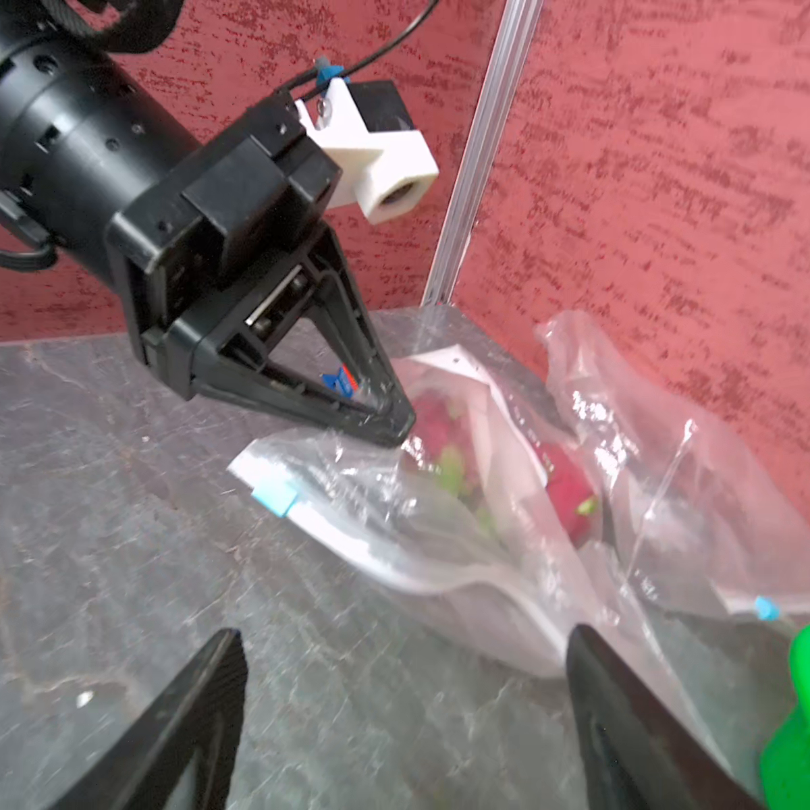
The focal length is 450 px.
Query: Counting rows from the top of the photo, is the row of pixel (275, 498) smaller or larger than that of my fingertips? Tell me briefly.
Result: The row number is smaller for pixel (275, 498).
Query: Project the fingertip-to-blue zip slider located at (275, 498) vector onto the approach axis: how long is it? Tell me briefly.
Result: Approx. 7.2 cm.
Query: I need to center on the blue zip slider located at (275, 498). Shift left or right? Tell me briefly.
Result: I'd say left.
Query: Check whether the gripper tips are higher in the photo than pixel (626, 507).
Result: No.
